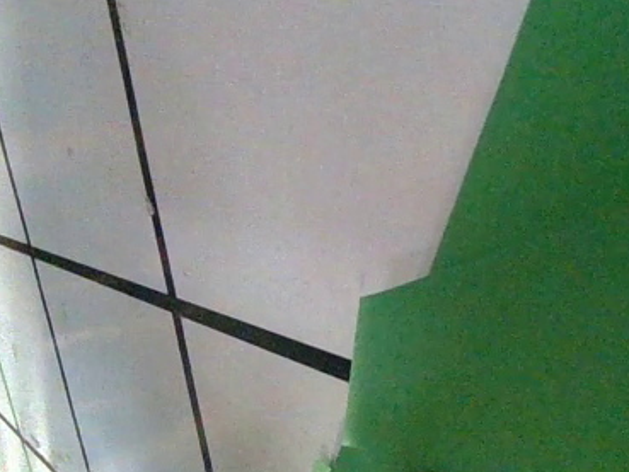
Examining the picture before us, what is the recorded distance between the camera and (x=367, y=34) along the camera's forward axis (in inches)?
3.11

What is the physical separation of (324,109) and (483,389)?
41 millimetres

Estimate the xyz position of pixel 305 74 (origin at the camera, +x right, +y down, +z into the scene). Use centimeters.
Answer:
(-0.1, -2.1, 9.0)

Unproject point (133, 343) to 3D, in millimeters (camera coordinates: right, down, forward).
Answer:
(-43, 26, 170)

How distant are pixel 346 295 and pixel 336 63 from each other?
0.031m

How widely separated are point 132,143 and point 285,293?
53mm

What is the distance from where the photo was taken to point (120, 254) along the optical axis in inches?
6.35

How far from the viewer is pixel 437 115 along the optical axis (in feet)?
0.239

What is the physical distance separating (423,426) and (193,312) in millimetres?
65

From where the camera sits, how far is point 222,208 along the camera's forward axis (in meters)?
0.117

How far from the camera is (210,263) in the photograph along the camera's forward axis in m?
0.126

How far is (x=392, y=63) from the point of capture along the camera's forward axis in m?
0.077

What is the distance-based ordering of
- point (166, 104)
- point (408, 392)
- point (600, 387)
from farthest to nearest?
point (166, 104)
point (408, 392)
point (600, 387)

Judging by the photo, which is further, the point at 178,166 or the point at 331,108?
the point at 178,166

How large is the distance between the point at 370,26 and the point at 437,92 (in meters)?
0.012

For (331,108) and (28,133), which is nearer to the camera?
(331,108)

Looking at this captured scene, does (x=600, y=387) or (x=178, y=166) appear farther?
(x=178, y=166)

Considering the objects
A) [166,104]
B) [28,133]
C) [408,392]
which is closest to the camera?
[408,392]

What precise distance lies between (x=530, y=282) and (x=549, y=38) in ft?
0.077

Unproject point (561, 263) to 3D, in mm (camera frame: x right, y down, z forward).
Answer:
(24, 3, 62)

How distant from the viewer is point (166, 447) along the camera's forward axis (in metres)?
0.171

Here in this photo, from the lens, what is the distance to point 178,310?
0.143 meters

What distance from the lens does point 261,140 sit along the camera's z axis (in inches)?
4.03
